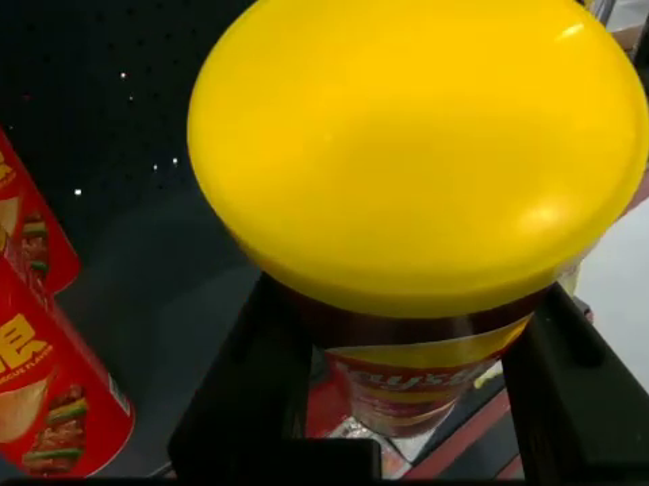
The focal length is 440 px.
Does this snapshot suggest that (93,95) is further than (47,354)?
Yes

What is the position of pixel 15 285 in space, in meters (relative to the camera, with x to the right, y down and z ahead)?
(-0.137, 0.019, 0.209)

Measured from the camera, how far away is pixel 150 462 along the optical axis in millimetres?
285

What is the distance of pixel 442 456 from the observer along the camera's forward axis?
68.3 centimetres

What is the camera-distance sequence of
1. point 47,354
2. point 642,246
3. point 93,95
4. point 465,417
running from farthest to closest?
point 642,246 > point 465,417 > point 93,95 > point 47,354

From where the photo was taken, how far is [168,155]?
0.493 meters

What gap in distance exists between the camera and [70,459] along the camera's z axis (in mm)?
265

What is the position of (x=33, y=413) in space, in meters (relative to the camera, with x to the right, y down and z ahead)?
(-0.146, 0.086, 0.235)

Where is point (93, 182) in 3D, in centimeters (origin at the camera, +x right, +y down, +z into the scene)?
(-23.0, -6.0, 46.8)

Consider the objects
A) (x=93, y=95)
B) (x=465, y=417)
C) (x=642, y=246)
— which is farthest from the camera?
(x=642, y=246)

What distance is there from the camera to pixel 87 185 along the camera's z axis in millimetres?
466

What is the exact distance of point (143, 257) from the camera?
0.433 meters

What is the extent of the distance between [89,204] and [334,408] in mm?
332

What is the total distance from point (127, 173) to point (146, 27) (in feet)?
0.472

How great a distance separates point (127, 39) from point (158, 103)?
6.2 cm

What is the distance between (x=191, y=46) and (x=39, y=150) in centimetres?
17.0

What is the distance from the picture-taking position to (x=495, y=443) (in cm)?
101.9

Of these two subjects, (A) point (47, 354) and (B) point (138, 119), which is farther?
(B) point (138, 119)

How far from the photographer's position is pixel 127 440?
296 mm

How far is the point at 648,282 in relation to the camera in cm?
151.1

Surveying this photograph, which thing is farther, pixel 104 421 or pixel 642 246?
pixel 642 246

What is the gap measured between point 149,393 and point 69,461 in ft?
0.208

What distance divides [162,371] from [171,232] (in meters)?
0.167
